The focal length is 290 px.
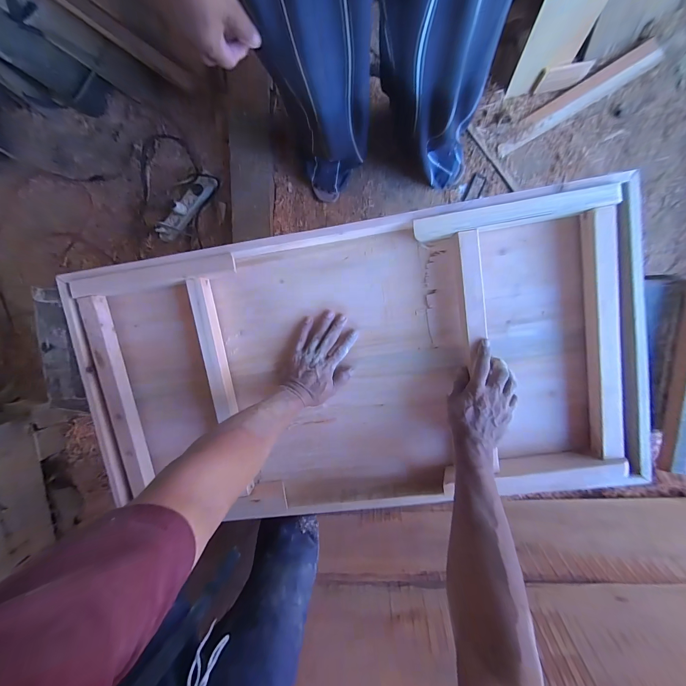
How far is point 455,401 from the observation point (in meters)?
0.46

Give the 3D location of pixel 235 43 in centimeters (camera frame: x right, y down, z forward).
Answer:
(-12.9, -36.0, 35.1)

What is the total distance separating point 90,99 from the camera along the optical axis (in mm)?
947

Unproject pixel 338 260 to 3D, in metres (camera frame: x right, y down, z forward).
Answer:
(-0.007, -0.142, 0.503)

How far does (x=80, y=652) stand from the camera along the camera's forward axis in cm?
13.8

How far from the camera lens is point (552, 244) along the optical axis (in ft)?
1.53

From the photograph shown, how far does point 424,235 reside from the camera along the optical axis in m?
0.45

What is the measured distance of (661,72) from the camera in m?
0.84

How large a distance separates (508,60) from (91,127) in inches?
51.11

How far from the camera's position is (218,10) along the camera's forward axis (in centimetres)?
30.1

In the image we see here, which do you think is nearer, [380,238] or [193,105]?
[380,238]

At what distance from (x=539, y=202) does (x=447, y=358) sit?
269 millimetres

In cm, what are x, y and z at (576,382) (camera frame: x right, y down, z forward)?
(41.2, 7.1, 51.6)

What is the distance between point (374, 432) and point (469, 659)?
30.7cm

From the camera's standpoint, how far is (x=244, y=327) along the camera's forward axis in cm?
53.4

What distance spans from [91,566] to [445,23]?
619 mm

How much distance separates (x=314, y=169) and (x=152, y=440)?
83.8 cm

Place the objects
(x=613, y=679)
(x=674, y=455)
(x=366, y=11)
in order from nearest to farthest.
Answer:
1. (x=366, y=11)
2. (x=674, y=455)
3. (x=613, y=679)

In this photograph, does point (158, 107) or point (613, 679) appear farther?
point (158, 107)

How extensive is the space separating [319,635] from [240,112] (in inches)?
55.44

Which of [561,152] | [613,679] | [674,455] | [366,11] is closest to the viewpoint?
[366,11]

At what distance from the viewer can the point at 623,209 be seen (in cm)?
43.2
